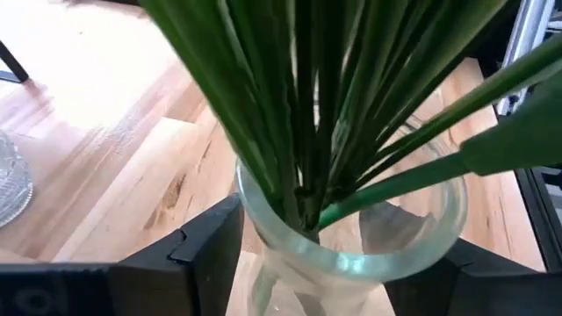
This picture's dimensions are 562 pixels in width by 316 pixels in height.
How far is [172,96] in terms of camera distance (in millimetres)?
290

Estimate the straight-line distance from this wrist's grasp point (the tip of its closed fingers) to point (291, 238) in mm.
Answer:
38

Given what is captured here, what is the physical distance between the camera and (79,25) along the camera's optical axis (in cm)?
38.0

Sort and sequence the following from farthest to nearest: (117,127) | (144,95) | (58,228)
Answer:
(144,95) > (117,127) > (58,228)

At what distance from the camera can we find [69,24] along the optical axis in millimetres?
382

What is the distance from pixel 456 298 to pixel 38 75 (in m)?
0.409

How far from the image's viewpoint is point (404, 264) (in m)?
0.064

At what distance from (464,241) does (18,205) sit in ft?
0.870

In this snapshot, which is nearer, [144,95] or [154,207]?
[154,207]

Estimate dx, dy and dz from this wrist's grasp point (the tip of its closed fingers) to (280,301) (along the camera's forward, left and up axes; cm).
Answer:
(5.9, 1.1, -6.5)

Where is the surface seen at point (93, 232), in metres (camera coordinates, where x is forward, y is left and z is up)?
(0.195, 0.131, -0.050)

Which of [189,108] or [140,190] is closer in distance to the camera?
[140,190]

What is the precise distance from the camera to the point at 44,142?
24.6cm

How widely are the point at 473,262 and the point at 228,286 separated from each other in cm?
6.5

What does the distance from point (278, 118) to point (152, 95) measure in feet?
0.885

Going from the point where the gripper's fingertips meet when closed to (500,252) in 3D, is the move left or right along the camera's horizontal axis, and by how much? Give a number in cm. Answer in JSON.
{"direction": "right", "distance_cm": 14.0}

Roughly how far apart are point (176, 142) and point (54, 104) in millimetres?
140

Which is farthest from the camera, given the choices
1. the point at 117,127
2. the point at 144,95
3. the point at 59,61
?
the point at 59,61

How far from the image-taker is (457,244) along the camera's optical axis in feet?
0.224

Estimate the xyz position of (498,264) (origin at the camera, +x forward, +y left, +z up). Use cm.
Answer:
(5.9, -4.5, -2.2)

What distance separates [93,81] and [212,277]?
12.54 inches

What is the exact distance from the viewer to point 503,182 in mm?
231

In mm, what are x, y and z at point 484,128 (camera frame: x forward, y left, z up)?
(273, -195, 31)

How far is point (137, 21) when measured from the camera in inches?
15.41

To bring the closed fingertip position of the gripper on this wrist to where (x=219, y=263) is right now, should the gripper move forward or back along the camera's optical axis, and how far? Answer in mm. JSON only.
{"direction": "back", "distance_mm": 32}

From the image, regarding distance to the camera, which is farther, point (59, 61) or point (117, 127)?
point (59, 61)

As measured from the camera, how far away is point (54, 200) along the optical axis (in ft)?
0.689
